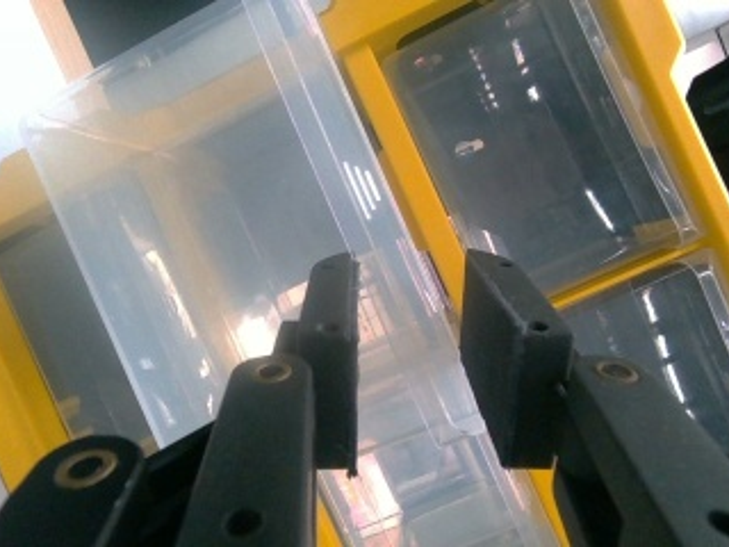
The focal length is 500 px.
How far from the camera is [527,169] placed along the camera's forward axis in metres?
0.195

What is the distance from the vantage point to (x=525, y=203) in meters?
0.196

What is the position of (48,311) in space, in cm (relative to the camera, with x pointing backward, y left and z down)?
(-21.8, 13.9, 1.7)

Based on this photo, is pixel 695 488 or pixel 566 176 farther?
pixel 566 176

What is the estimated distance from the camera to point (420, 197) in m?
0.190

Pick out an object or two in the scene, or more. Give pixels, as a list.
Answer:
- clear drawer (226, 172)

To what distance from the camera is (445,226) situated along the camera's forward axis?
7.46 inches

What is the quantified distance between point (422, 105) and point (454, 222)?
1.90 inches

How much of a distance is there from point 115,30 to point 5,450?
1.408 feet

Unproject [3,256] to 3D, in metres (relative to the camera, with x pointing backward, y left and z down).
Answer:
(-0.219, 0.161, -0.008)

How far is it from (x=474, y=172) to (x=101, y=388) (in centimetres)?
18.4

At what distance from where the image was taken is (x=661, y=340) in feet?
0.624

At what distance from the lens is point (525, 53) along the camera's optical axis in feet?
0.630

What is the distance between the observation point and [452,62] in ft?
0.643

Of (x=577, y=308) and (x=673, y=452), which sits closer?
(x=673, y=452)

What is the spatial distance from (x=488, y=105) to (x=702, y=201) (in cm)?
8.5

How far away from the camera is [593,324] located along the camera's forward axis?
0.195 m

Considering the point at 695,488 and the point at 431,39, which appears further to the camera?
the point at 431,39
